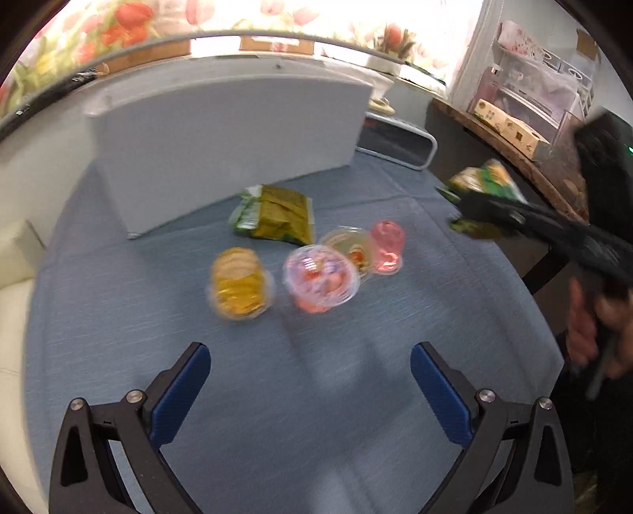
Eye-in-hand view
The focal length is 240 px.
The true width of the pink-lidded cup seen at (320, 278) is 4.6 cm.
The real-world distance between the yellow jelly cup seen at (239, 283) and the orange-lidded cup seen at (348, 246) is approximately 8.1 cm.
Between the small pink cup seen at (388, 246) and the yellow jelly cup seen at (239, 283), the greater distance from the camera belongs to the small pink cup.
